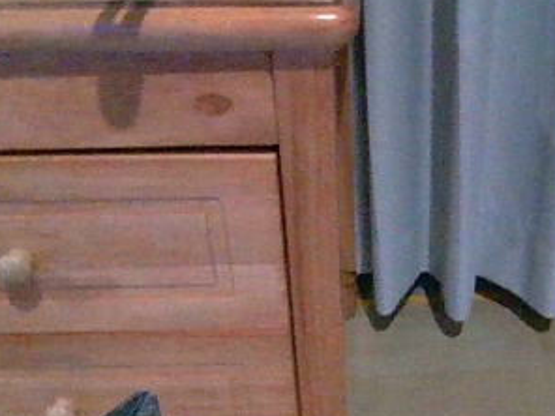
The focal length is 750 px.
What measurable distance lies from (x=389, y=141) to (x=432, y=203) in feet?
0.345

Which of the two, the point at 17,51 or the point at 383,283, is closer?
the point at 17,51

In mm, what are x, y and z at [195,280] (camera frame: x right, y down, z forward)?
(-57, 53, 556)

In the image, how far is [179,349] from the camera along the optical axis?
591 mm

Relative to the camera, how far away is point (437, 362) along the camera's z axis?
932 mm

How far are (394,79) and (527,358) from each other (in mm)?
403

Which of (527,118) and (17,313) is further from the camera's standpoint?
(527,118)

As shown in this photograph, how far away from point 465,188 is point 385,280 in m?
0.144

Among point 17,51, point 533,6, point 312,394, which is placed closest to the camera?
point 17,51

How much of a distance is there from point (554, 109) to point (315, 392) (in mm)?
428

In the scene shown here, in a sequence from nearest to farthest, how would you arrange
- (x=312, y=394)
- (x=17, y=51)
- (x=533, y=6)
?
(x=17, y=51), (x=312, y=394), (x=533, y=6)

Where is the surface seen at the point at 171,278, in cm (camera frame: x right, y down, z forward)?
(-7.4, 5.2, 55.7)

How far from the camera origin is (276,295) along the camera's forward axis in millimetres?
559

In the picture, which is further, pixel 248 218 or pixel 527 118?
pixel 527 118

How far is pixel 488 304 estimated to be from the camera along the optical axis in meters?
1.012

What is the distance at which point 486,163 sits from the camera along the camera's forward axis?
0.830m

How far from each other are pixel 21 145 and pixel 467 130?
1.536 ft

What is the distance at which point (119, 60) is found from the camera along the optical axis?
48.7cm

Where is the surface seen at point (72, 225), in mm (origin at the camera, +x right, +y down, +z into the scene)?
(-139, 13, 544)

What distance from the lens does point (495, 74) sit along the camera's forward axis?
79.1 cm

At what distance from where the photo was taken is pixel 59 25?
0.463 meters

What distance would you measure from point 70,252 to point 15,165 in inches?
2.72

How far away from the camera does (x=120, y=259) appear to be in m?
0.552
